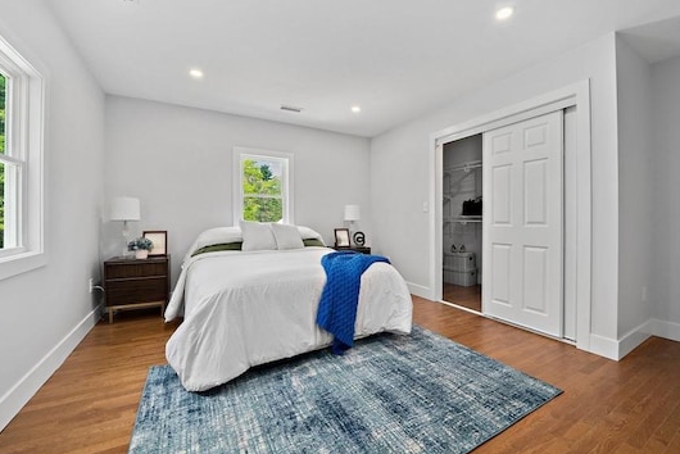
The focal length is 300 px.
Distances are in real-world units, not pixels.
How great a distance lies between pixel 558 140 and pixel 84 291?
4.54m

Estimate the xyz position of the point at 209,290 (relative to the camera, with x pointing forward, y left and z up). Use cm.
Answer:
(209, 87, -42)

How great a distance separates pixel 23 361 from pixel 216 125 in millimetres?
3137

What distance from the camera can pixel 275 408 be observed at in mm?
1763

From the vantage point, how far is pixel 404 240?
454cm

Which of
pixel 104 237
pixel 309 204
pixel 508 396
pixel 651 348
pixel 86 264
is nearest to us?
pixel 508 396

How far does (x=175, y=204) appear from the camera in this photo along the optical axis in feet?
12.9

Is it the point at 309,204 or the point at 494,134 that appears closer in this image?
the point at 494,134

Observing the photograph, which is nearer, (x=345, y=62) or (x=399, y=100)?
(x=345, y=62)

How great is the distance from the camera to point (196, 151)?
13.3 ft

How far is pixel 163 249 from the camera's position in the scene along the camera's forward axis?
379 cm

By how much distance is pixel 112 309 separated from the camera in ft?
10.7

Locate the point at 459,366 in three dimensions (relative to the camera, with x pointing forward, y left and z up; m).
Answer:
(2.20, -0.87, -1.00)

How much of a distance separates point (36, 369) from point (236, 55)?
106 inches

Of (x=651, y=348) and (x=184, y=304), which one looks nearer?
(x=651, y=348)

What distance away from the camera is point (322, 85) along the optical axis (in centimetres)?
328

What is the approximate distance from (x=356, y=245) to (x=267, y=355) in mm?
2970

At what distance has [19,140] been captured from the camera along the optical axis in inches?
78.0

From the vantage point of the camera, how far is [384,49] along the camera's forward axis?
256 centimetres

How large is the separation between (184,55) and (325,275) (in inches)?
91.5

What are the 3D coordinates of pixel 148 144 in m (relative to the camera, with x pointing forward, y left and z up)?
(3.81, 2.35, 1.03)

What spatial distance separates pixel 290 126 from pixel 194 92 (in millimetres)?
1432

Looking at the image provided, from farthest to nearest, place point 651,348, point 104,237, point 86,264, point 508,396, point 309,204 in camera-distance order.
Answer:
point 309,204 → point 104,237 → point 86,264 → point 651,348 → point 508,396
